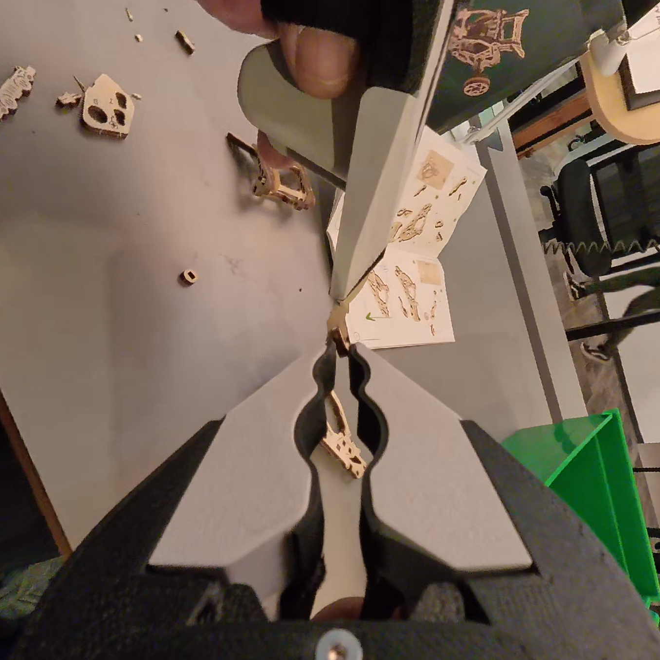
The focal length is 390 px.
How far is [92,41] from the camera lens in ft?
0.721

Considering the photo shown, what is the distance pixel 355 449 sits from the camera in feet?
0.848

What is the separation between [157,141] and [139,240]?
6.0 cm

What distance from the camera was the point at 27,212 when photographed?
0.176 meters

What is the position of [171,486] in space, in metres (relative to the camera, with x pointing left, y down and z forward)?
(0.031, 0.031, 0.075)

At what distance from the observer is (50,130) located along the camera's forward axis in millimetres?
193

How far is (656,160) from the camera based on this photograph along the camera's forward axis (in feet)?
6.139

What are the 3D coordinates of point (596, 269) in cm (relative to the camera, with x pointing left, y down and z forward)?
(-119.4, -25.0, 177.2)

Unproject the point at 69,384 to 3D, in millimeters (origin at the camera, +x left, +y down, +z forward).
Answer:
(108, 24, 166)

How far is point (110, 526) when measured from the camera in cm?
6.6

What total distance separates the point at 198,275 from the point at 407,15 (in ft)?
0.501

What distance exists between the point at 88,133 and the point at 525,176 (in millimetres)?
3489

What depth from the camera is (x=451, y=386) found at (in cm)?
37.8

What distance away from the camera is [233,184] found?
25.7 cm

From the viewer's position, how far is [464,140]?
50.7 cm
